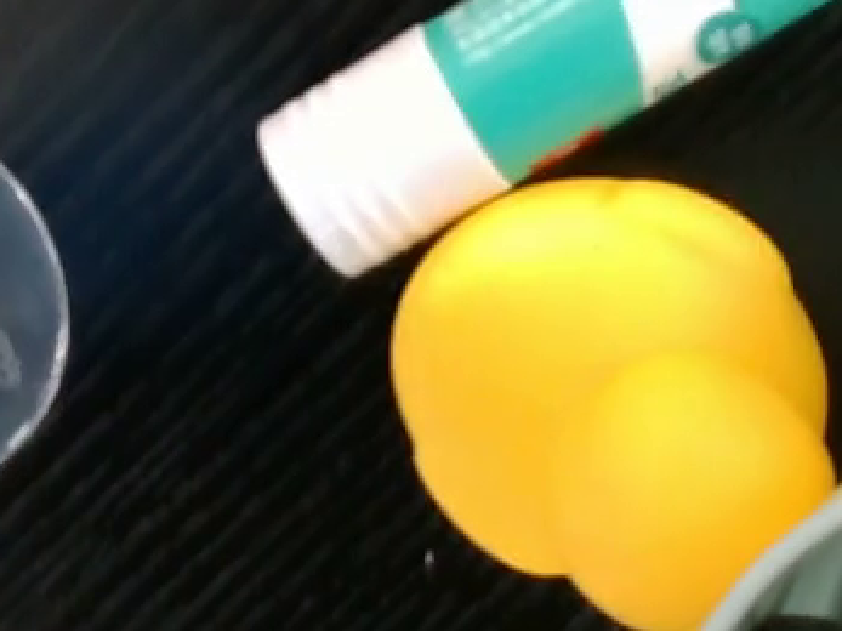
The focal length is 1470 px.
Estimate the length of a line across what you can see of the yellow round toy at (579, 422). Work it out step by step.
True size ≈ 4.8 cm
Edges: (469, 537), (762, 233)
Size in pixels = √((762 − 469)² + (537 − 233)²) = 422 px
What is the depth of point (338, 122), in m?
0.16
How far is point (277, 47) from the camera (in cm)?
17.7
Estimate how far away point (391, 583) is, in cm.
18.8
